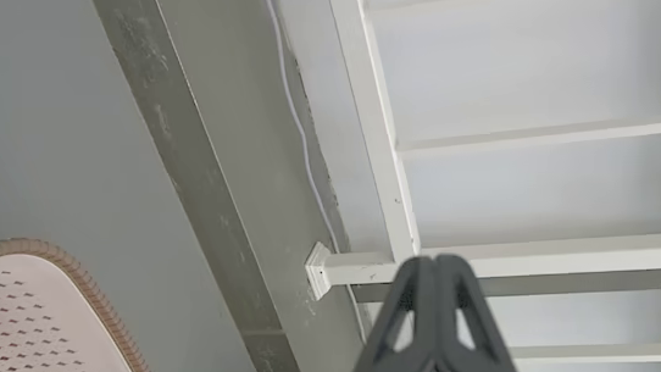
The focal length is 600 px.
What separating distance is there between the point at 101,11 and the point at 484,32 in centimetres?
58.1

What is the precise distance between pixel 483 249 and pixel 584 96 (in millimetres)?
327

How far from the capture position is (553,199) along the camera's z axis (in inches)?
42.94

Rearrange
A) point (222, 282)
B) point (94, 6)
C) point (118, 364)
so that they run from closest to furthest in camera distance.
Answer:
1. point (118, 364)
2. point (94, 6)
3. point (222, 282)

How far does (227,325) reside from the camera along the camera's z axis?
885mm

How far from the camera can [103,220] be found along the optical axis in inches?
27.24

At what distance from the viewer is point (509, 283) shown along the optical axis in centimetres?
114.3

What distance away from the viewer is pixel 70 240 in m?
0.64

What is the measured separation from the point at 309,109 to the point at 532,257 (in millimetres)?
467

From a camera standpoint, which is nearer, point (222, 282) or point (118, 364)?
point (118, 364)

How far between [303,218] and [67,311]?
55.1 cm

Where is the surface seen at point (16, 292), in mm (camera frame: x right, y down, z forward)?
(-231, 80, 469)

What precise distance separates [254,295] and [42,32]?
0.42 meters

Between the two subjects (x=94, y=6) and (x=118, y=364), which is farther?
(x=94, y=6)

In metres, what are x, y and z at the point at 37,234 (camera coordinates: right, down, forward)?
(-0.277, 0.048, 0.608)

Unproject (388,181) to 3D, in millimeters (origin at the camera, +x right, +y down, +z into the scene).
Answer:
(86, -7, 872)

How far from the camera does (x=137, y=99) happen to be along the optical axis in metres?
0.76

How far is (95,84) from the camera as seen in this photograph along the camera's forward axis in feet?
2.33

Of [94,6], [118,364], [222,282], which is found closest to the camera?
[118,364]

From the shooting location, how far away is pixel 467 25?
0.99 metres

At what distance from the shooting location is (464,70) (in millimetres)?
1035

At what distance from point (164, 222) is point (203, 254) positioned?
0.09m
